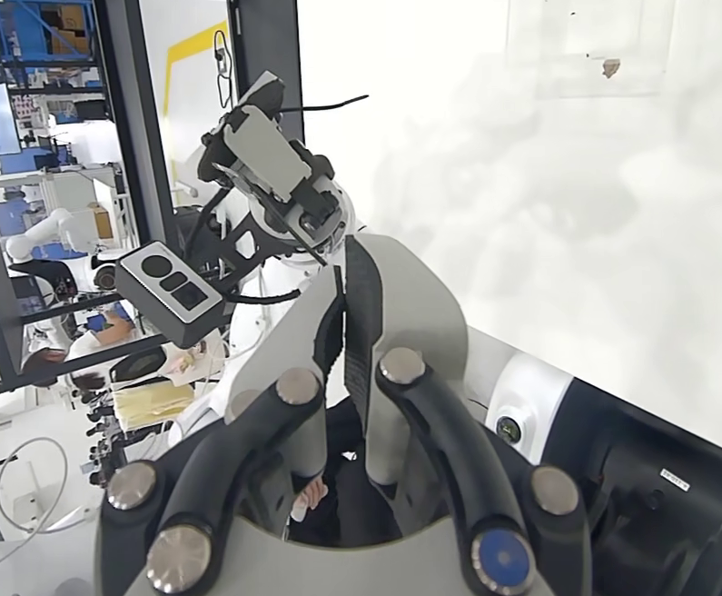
The segment joining the surface at x=406, y=346 and the surface at x=587, y=374 has a length of 334 mm.
The segment joining the surface at x=671, y=204 and the surface at x=433, y=481 has a length of 297 mm.
The segment joining the surface at x=241, y=3 and the surface at x=133, y=112 has a length of 425 mm.
Compared with the surface at x=433, y=481, the surface at x=291, y=38 is farther from the lens by 805 mm.
